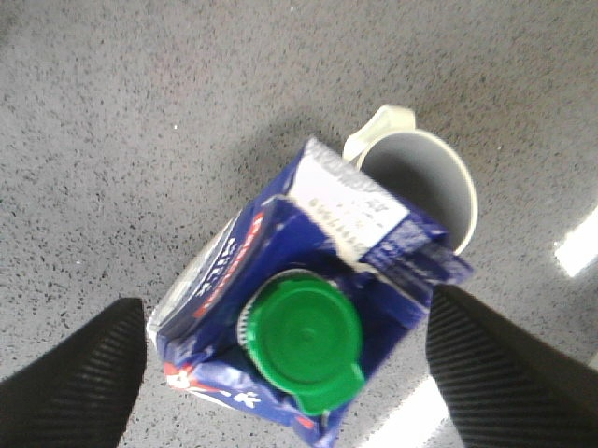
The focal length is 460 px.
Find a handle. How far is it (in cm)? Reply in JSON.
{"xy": [391, 119], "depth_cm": 28.0}
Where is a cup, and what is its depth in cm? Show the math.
Pixel: (402, 156)
Edge pixels: (366, 124), (477, 219)
Apparent size = sqrt((477 - 366)^2 + (219 - 124)^2) = 146 px
Physical size: about 9.5 cm
Depth = focal length * physical size / apparent size = 460 * 9.5 / 146 = 29.9 cm
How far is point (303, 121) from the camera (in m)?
0.361
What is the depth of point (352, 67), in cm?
38.6
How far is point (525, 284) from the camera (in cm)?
38.6
